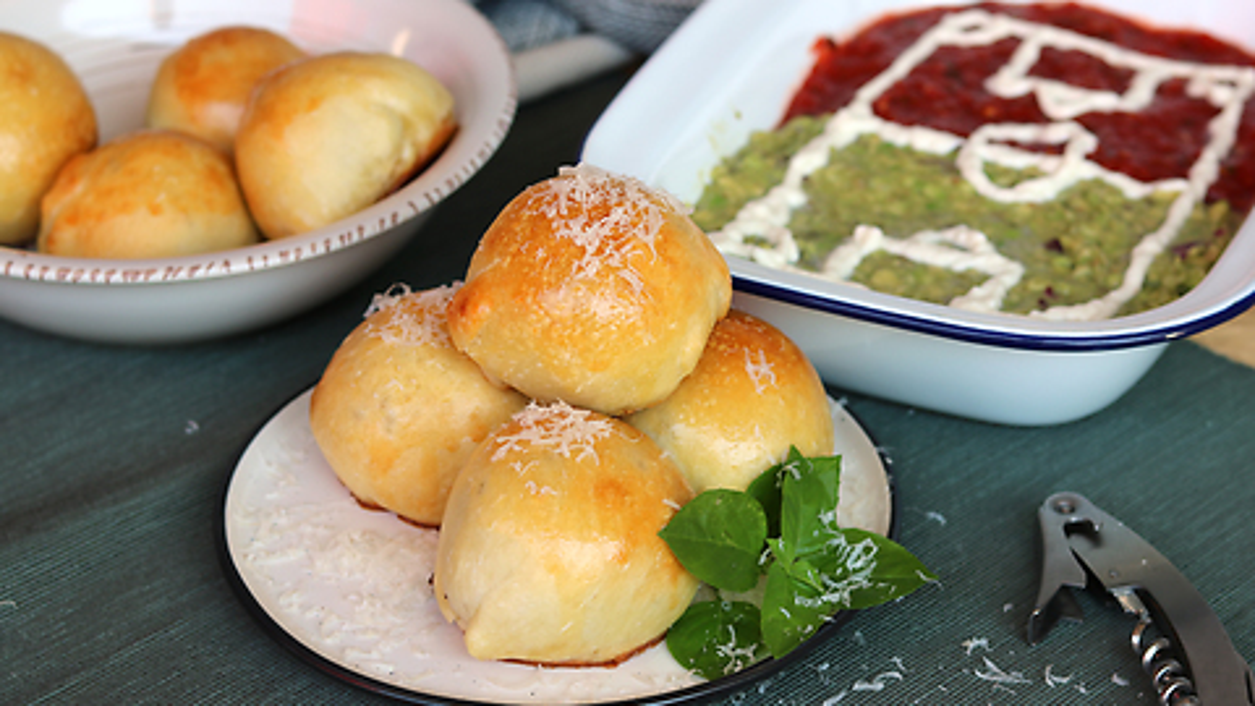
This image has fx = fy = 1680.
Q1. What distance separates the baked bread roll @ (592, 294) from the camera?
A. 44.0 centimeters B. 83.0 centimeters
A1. A.

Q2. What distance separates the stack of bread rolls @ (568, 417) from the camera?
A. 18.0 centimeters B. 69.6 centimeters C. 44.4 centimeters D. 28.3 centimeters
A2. C.

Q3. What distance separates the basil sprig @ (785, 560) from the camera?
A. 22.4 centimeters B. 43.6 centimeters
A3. B.

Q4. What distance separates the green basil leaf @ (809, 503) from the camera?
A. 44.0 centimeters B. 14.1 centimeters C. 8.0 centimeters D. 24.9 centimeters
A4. A.

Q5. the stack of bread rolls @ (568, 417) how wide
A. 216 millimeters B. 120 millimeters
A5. B.

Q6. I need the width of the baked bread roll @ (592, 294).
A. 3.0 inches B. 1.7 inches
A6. A.

